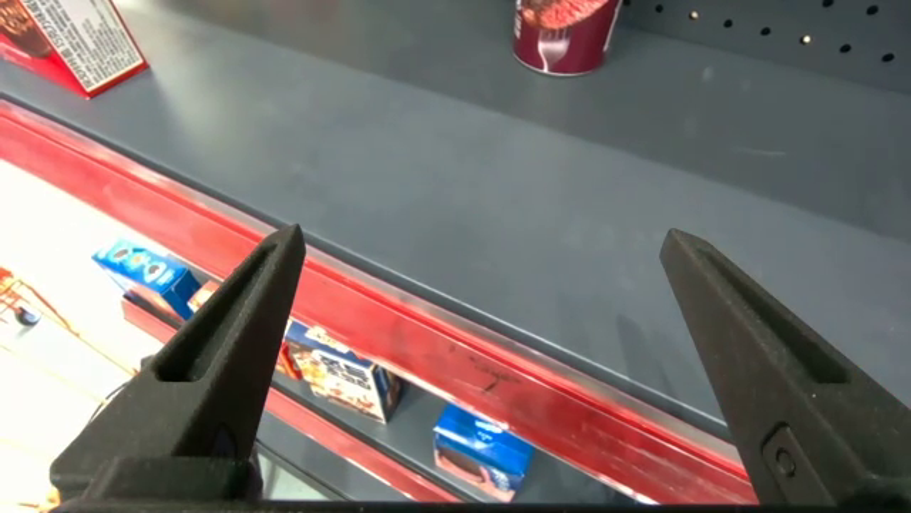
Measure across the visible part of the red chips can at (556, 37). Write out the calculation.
Actual size ≈ 7.0 cm
Edge pixels: (514, 37), (609, 37)
Size in pixels = 609 - 514 = 95 px
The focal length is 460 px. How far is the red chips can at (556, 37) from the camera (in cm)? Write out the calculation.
Depth = focal length * actual size / size in pixels = 460 * 7.0 / 95 = 33.9 cm
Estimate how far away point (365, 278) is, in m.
0.24
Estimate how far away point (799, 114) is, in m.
0.31
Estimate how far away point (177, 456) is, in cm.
6.1
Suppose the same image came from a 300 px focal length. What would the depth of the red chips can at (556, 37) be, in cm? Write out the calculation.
Depth = focal length * actual size / size in pixels = 300 * 7.0 / 95 = 22.1 cm
